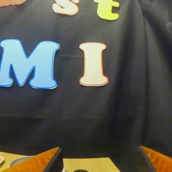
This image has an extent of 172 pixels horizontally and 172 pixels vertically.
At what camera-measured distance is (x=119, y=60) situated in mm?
892

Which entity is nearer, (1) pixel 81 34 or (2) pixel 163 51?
(2) pixel 163 51

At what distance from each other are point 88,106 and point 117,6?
0.889 m

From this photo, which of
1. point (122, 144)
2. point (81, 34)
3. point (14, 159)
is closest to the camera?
point (14, 159)

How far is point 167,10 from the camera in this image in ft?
2.367

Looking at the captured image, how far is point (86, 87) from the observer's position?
82.3cm

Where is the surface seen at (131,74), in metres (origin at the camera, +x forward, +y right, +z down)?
(0.883, 0.273, -0.083)

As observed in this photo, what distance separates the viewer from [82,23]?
2.984 ft

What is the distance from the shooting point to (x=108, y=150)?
30.09 inches

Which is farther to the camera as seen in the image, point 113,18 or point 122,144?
point 113,18

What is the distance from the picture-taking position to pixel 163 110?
2.145 ft

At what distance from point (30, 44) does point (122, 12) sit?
72.2cm

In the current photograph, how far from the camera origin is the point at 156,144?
62.9cm

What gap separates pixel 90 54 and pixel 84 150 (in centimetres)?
61.6

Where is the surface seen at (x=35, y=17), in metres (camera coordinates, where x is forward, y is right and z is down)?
(0.835, -0.329, -0.493)

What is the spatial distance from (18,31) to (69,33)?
0.312 meters

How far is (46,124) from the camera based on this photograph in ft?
2.382

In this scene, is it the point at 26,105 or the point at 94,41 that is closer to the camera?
the point at 26,105

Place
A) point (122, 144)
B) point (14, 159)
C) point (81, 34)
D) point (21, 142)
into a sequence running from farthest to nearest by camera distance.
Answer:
1. point (81, 34)
2. point (122, 144)
3. point (21, 142)
4. point (14, 159)

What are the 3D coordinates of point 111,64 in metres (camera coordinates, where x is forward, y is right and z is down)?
(0.888, 0.149, -0.148)

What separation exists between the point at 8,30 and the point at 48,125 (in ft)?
2.195

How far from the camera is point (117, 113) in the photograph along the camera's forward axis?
0.819m

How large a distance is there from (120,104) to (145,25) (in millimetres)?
692
